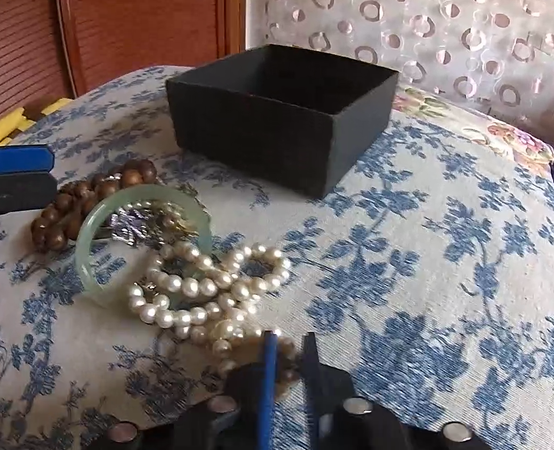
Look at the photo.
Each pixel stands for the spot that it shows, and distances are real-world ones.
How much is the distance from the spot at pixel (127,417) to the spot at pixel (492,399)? 158 mm
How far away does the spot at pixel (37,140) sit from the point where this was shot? 287 mm
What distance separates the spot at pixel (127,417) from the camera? 102 mm
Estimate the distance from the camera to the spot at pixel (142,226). 167 mm
